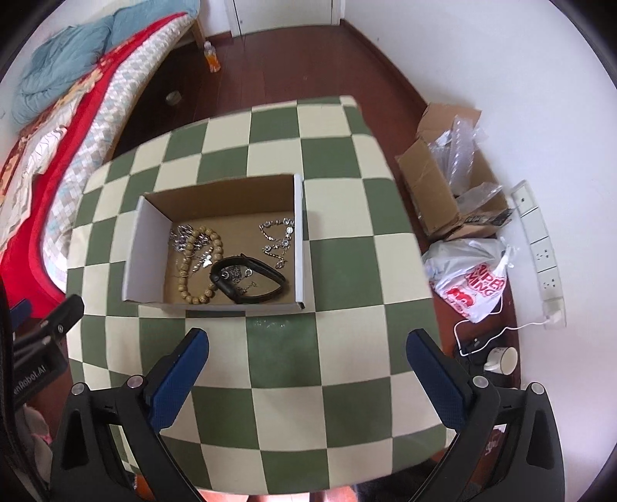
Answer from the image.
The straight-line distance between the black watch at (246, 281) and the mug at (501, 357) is 0.773 metres.
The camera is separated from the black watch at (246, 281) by 0.258 metres.
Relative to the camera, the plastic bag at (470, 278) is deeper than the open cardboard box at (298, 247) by 0.334 metres.
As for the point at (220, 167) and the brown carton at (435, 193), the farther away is the brown carton at (435, 193).
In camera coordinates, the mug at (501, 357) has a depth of 0.513 metres.
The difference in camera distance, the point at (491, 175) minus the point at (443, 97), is -0.124 metres.
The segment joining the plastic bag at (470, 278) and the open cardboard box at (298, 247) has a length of 0.558 metres.
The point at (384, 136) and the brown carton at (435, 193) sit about 0.424 metres from each other.
